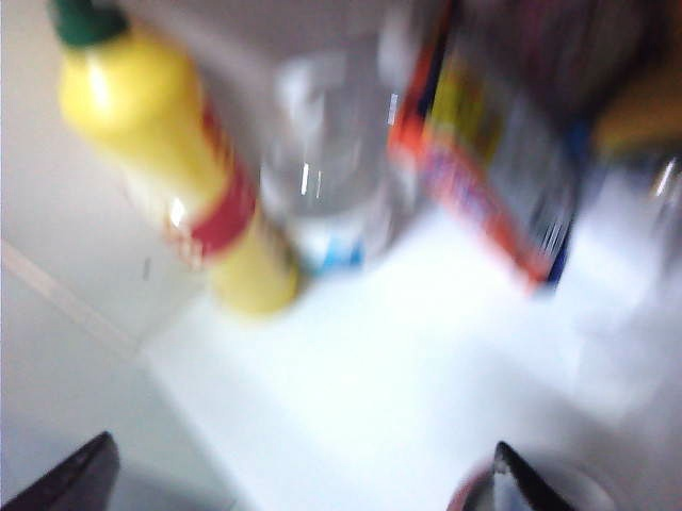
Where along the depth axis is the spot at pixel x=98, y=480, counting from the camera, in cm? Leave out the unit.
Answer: 8.2
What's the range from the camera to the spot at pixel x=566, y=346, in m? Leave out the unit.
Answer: 0.322
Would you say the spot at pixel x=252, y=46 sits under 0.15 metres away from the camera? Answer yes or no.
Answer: no
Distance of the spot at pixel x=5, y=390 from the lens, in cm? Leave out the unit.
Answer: 30.5
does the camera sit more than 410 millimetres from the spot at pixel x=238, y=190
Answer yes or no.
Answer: no
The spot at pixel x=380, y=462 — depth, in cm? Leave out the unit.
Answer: 30.1
